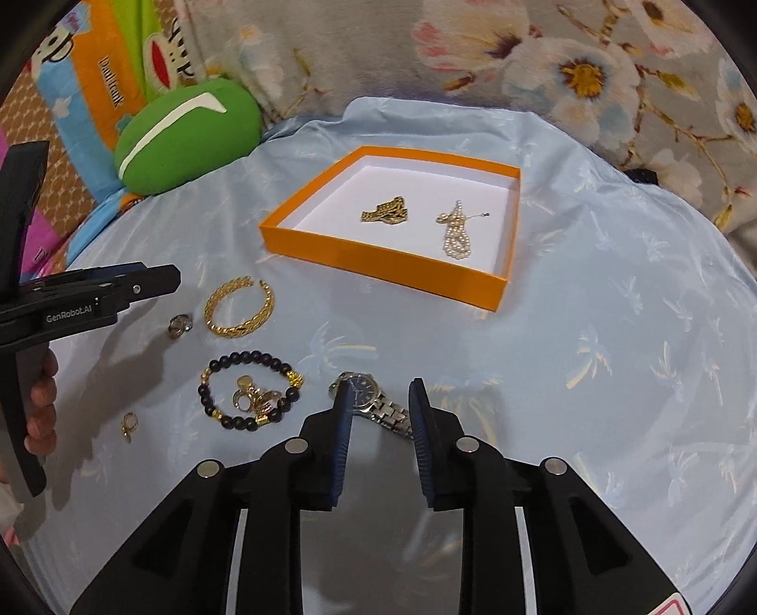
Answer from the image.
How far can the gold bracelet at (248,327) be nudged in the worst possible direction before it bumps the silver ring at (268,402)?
54 mm

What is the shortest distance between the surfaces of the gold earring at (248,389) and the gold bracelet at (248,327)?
37 mm

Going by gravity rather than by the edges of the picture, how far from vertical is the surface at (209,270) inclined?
90°

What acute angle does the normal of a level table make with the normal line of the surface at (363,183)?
3°

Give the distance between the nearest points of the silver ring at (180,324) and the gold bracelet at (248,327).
12 mm

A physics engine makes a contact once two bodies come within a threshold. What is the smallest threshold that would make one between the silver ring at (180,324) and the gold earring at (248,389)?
77 mm

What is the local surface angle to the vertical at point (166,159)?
28°

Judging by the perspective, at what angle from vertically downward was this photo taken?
41°

